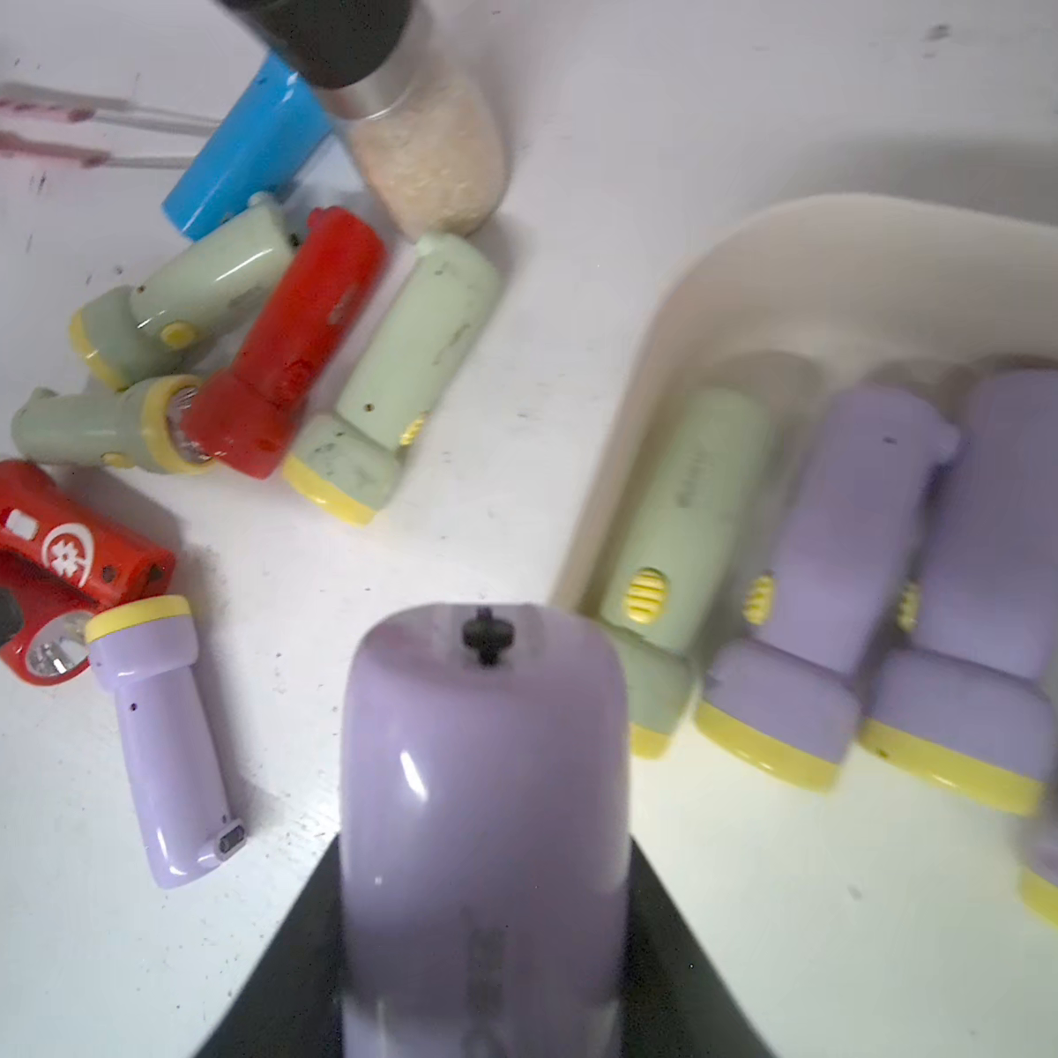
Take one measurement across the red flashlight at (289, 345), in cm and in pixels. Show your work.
Actual size ≈ 11.9 cm
Edge pixels: (218, 458), (367, 225)
Apparent size = √((367 - 218)² + (458 - 225)²) = 277 px
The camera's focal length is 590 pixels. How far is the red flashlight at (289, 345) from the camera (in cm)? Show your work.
Distance from the camera = focal length × actual size / apparent size = 590 × 11.9 / 277 = 25.3 cm
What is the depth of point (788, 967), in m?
0.21
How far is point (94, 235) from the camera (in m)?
0.36
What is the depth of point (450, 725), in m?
0.06
